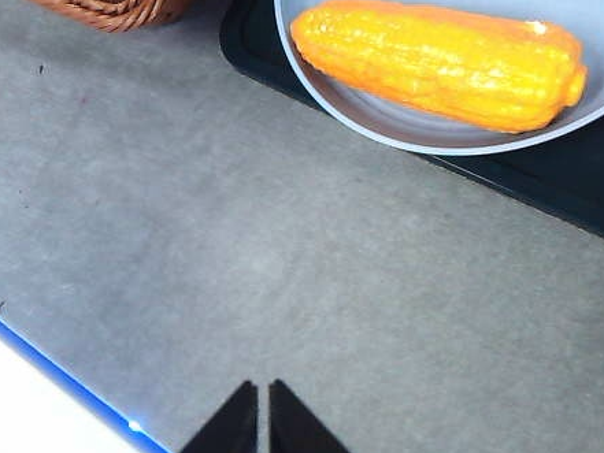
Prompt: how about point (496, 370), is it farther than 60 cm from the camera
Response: Nope.

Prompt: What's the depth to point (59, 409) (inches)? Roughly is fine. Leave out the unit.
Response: 14

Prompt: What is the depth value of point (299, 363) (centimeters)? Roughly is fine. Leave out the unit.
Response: 31

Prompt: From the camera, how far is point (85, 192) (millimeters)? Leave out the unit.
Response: 377

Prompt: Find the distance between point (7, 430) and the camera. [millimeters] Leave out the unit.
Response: 355

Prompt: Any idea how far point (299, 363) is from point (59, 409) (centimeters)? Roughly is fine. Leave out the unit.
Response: 15

